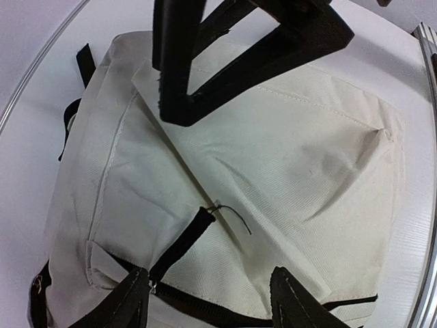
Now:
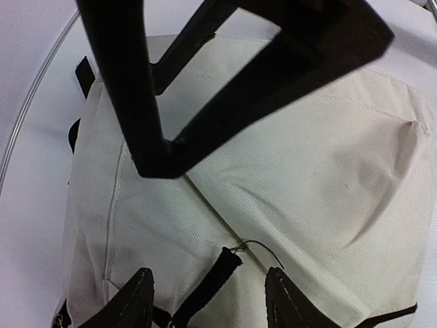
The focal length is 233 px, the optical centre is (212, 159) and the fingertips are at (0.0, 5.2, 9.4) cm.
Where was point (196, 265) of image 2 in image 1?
[174, 224]
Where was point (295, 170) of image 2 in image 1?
[267, 153]
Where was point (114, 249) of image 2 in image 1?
[101, 212]
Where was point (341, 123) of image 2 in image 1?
[311, 122]
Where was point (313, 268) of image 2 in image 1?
[277, 235]
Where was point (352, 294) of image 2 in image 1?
[313, 268]
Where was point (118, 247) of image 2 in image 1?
[105, 210]
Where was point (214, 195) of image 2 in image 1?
[196, 165]
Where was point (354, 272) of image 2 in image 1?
[314, 246]
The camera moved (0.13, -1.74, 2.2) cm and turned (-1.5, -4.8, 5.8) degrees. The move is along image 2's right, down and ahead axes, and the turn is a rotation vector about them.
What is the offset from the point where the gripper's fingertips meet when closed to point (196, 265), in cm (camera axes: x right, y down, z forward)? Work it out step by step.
In image 1: (174, 224)
Lens distortion: too large to triangulate
Depth by eye ≈ 10.7 cm
Right of the camera ≈ -0.8 cm
Down from the camera ≈ 5.2 cm
From the fingertips = (right, down, depth) - fingertips = (-0.8, 5.2, 10.7) - (0.0, 5.2, 9.4) = (-0.8, 0.0, 1.3) cm
If I closed now, would that point be between the fingertips? maybe
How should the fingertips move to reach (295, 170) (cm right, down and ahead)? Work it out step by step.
In image 1: (267, 153)
Lens distortion: small
Corrected for the turn = (267, 153) rotated by (1.5, 4.8, -5.8) degrees = (287, 140)
Shift in y = 140 - 170 = -30 px
Pixels from centre = 140 - 159 = -19 px
Depth = (focal length × move down - pixels from centre × move ahead) / shift = (233 × (-1.74) - (-19) × 2.2) / (-30) = (-405.42 - (-41.8)) / (-30) = -363.62 / (-30) = 12.1 cm
Right of the camera ≈ 4.5 cm
Down from the camera ≈ 0.6 cm
From the fingertips = (right, down, depth) - fingertips = (4.5, 0.6, 12.1) - (0.0, 5.2, 9.4) = (4.5, -4.6, 2.7) cm
If I closed now, would that point be between the fingertips? no
